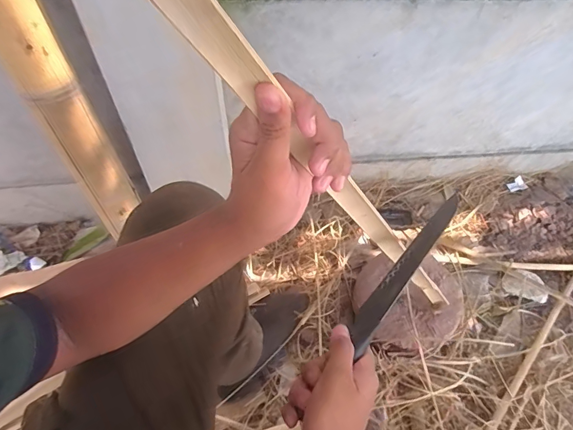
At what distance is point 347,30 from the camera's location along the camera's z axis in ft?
2.31

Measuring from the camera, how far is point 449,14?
26.85 inches

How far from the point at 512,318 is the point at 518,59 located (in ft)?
1.82

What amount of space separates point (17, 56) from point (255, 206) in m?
0.48

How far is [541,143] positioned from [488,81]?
0.31m

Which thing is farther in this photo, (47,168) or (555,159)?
(555,159)

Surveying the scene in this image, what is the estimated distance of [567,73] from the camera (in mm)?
787

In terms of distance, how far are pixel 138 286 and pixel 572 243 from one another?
1.06 metres

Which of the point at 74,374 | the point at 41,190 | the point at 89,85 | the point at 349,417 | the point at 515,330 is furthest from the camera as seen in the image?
the point at 41,190

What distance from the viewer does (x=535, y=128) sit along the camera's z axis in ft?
3.04

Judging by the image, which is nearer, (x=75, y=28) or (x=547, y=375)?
(x=75, y=28)

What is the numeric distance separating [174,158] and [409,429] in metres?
0.70

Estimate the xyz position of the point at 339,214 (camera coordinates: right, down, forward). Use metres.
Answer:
(0.141, -0.003, 1.021)

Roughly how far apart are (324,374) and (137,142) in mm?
612

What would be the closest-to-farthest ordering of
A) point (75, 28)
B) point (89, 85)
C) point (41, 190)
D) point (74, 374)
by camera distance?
1. point (74, 374)
2. point (75, 28)
3. point (89, 85)
4. point (41, 190)

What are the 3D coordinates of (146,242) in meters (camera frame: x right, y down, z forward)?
(-0.124, 0.024, 0.377)

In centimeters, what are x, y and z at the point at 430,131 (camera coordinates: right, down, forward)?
(34.7, -20.1, 92.3)

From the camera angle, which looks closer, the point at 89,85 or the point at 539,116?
the point at 89,85

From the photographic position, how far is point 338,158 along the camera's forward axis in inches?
11.53

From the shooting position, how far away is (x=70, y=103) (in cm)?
64.4

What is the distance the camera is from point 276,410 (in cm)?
76.9

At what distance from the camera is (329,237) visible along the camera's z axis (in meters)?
0.96

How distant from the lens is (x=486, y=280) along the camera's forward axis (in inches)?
35.15
